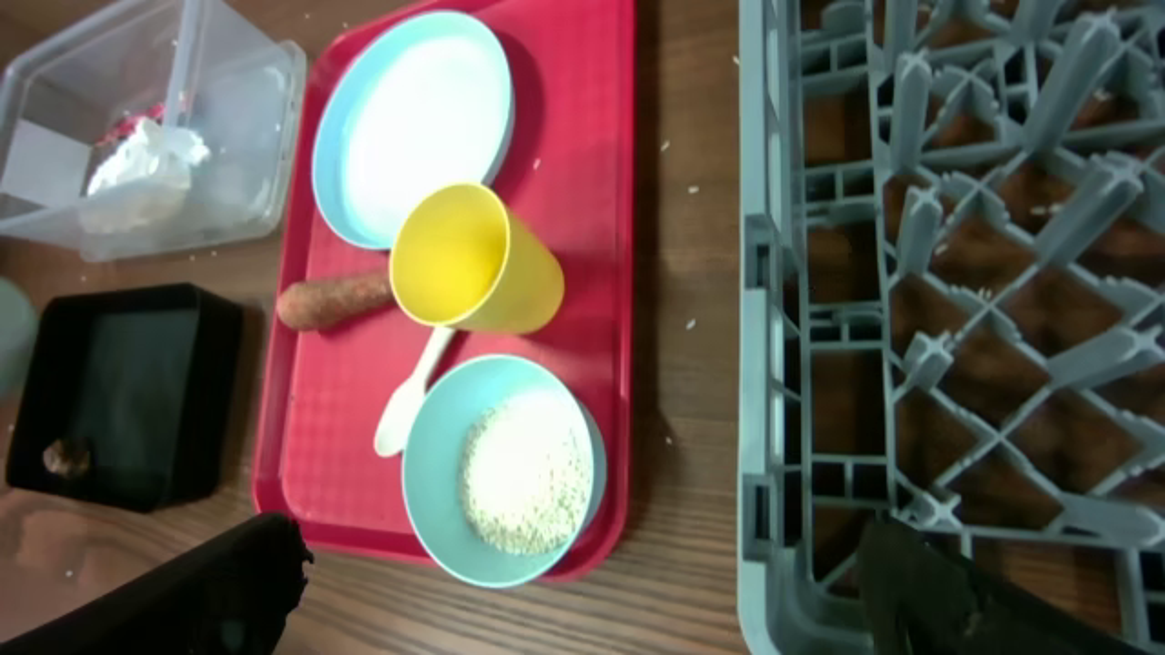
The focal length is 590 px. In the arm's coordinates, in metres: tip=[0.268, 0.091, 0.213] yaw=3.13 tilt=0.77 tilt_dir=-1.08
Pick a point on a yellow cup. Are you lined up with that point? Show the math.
Yellow cup: at (476, 272)
Where the gripper would land if lowered vertically: (727, 501)
Gap right in the image ≈ -0.152 m
Gap up in the image ≈ 0.123 m
Image right, in the arm's axes = (cos(yaw), sin(yaw)) = (cos(3.13), sin(3.13)) = (-1.000, 0.012)
Image up, in the arm's axes = (-sin(yaw), cos(yaw)) = (-0.012, -1.000)
Move = gap right × image right + gap up × image up = -0.152 × (-1.000, 0.012) + 0.123 × (-0.012, -1.000) = (0.151, -0.125) m
Target = tip + move = (0.268, 0.091) + (0.151, -0.125) = (0.419, -0.034) m
Length of the move = √(0.151² + (-0.125)²) = 0.196 m
Lined up (within 0.02 m)? 0.196 ≥ 0.02, so no
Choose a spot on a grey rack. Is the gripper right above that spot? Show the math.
Grey rack: at (803, 64)
Where the gripper would land if lowered vertically: (727, 501)
Gap right in the image ≈ 0.035 m
Gap up in the image ≈ 0.220 m
Image right, in the arm's axes = (cos(yaw), sin(yaw)) = (cos(3.13), sin(3.13)) = (-1.000, 0.012)
Image up, in the arm's axes = (-sin(yaw), cos(yaw)) = (-0.012, -1.000)
Move = gap right × image right + gap up × image up = 0.035 × (-1.000, 0.012) + 0.220 × (-0.012, -1.000) = (-0.038, -0.220) m
Target = tip + move = (0.268, 0.091) + (-0.038, -0.220) = (0.230, -0.129) m
Length of the move = √((-0.038)² + (-0.220)²) = 0.223 m
Lined up (within 0.02 m)? 0.223 ≥ 0.02, so no
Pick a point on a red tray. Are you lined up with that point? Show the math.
Red tray: at (321, 481)
Where the gripper would land if lowered vertically: (727, 501)
Gap right in the image ≈ -0.309 m
Gap up in the image ≈ -0.002 m
Image right, in the arm's axes = (cos(yaw), sin(yaw)) = (cos(3.13), sin(3.13)) = (-1.000, 0.012)
Image up, in the arm's axes = (-sin(yaw), cos(yaw)) = (-0.012, -1.000)
Move = gap right × image right + gap up × image up = -0.309 × (-1.000, 0.012) + (-0.002) × (-0.012, -1.000) = (0.309, -0.002) m
Target = tip + move = (0.268, 0.091) + (0.309, -0.002) = (0.577, 0.089) m
Length of the move = √(0.309² + (-0.002)²) = 0.309 m
Lined up (within 0.02 m)? 0.309 ≥ 0.02, so no
